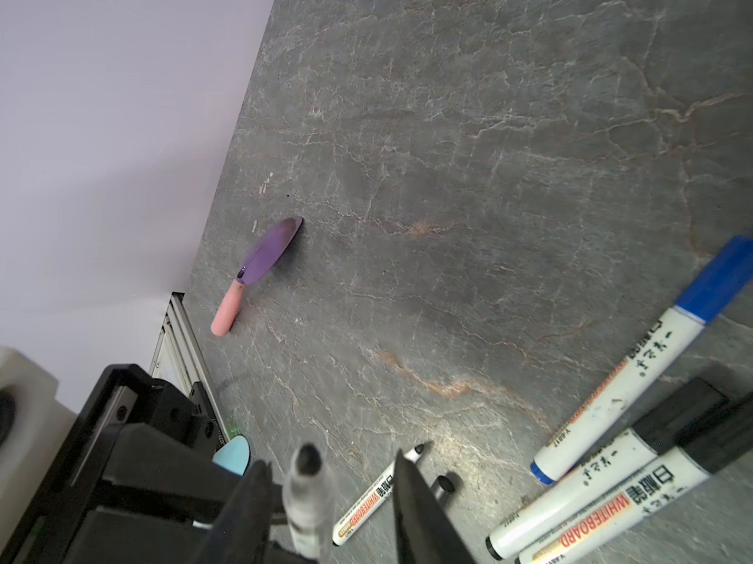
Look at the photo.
Treating the picture as a map oriented with south at the top, which is further south: the blue cap at (744,255) or the black cap at (667,426)? -> the blue cap
With x increasing rightward, is the step dx from the blue cap at (744,255) to the image centre positive? -> no
If I nudge the black cap at (667,426) horizontally to decrease its separation from the gripper, does it move right or left? -> left
Sliding the black cap at (667,426) straight sideways out of the frame, which way is the longer trip, left or right? -> left
